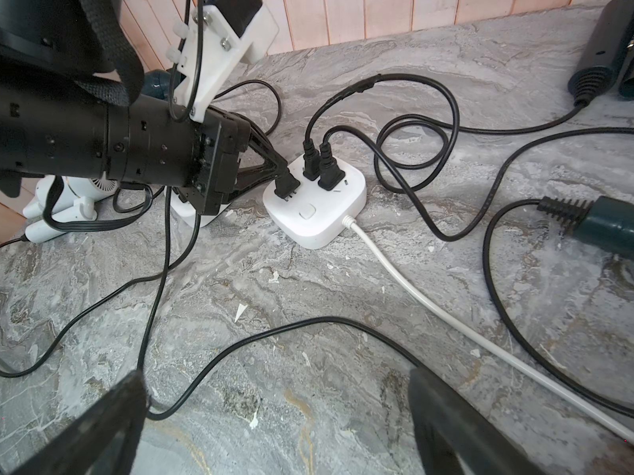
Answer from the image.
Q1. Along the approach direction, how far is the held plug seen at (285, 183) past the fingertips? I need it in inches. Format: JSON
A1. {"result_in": 8.6}

